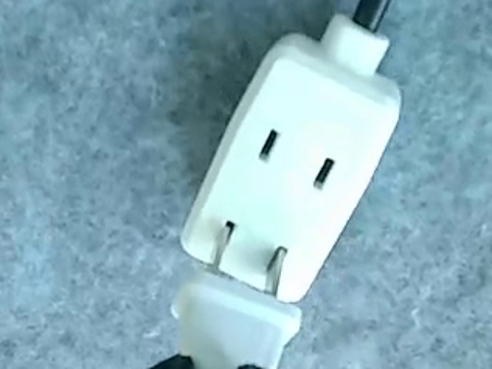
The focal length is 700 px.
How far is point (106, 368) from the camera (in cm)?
18.1
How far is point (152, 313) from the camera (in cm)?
17.4
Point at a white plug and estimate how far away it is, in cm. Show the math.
Location: (314, 121)
Edge pixels: (236, 278), (362, 27)
Apparent size = √((362 − 236)² + (278 − 27)²) = 281 px
True size ≈ 5.3 cm
Distance = focal length × true size ÷ apparent size = 700 × 5.3 ÷ 281 = 13.2 cm
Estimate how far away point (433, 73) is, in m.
0.146
